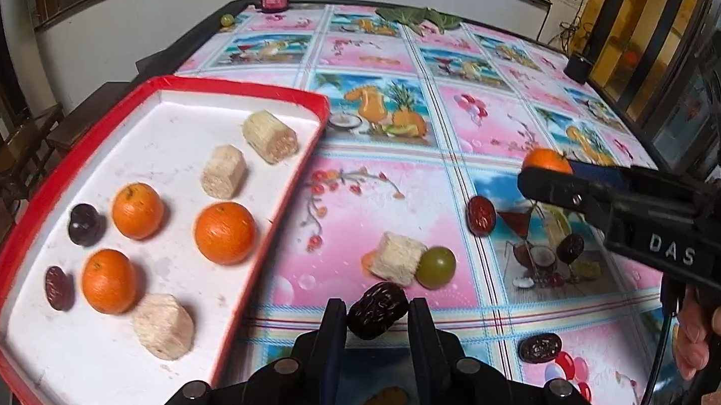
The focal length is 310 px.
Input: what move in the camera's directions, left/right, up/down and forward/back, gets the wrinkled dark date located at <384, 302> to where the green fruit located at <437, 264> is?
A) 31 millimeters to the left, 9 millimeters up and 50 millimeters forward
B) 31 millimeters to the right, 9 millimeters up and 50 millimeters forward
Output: B)
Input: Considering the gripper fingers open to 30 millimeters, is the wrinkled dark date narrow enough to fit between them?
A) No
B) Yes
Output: B)
